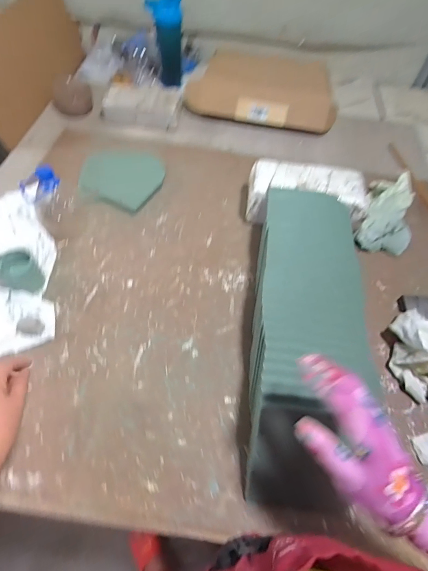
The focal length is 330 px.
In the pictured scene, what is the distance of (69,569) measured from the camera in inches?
41.17

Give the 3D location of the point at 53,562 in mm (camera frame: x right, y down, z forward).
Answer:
(-522, 899, 1060)

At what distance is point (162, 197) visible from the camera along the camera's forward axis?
778 millimetres

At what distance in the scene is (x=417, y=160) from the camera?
3.098 feet

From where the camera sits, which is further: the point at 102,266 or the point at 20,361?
the point at 102,266

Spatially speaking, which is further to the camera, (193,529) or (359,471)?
(193,529)

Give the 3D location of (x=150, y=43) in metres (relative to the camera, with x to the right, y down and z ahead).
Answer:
(-0.205, -0.781, 1.054)

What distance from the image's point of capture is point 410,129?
1070 mm

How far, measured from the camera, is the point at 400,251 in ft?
2.33

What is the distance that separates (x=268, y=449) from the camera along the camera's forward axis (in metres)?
0.42

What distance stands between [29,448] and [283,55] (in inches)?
52.05

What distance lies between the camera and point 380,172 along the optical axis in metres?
0.89

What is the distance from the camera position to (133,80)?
1.12 m

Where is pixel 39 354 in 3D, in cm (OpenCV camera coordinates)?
(-29.1, 11.4, 54.4)

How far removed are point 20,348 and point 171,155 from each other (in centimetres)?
60.2

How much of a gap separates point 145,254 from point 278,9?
1.09 m

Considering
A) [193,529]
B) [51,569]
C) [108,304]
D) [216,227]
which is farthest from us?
[51,569]

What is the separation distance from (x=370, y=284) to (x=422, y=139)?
2.223ft

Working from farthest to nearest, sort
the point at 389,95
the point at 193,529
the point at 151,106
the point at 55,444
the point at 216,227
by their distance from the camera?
the point at 389,95 → the point at 151,106 → the point at 216,227 → the point at 55,444 → the point at 193,529

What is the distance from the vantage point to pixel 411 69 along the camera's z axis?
116.9cm

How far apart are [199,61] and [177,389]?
1173 mm

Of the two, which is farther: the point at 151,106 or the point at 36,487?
the point at 151,106

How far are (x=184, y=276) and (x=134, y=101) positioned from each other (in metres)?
0.57
